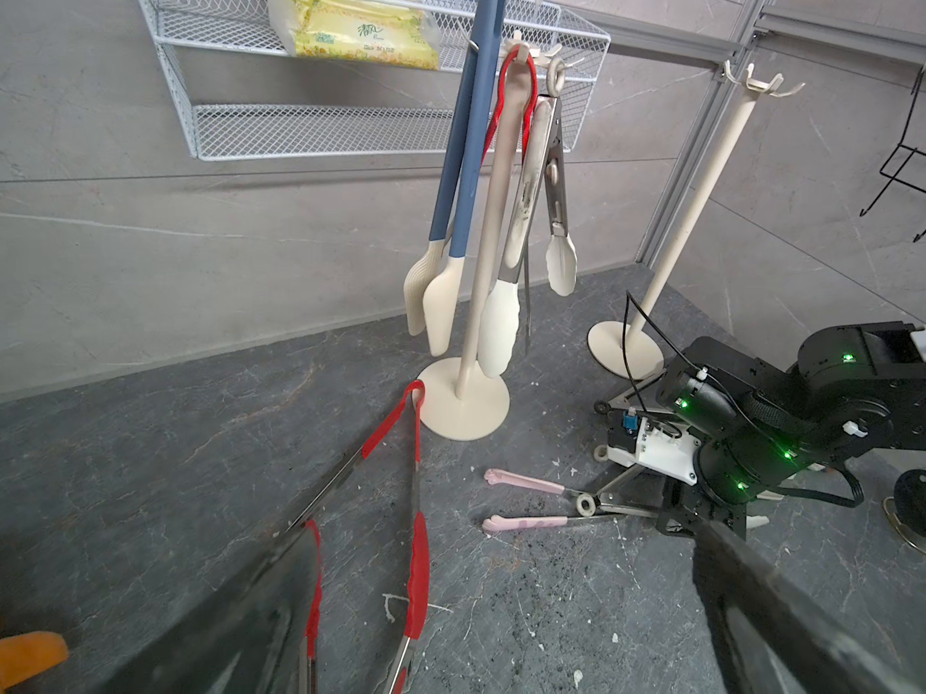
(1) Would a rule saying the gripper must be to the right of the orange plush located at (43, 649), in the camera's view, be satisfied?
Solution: yes
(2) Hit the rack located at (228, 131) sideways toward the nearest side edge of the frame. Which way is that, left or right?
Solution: left
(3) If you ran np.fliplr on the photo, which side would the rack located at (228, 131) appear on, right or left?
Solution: right
